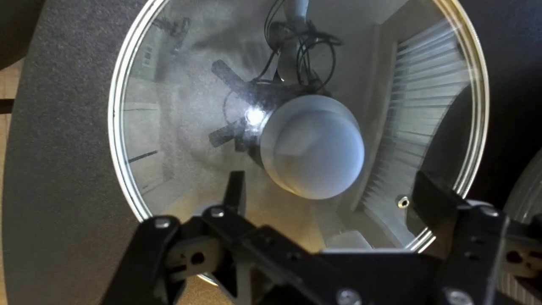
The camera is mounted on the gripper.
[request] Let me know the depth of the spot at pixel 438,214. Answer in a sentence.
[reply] The distance between the lens and the spot at pixel 438,214 is 0.137 m.
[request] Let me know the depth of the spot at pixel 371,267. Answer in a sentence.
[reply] The distance between the lens and the spot at pixel 371,267 is 0.090 m.
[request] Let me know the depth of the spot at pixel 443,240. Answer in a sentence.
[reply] The distance between the lens and the spot at pixel 443,240 is 0.133 m.
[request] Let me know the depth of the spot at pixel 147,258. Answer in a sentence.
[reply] The distance between the lens and the spot at pixel 147,258 is 0.090 m.
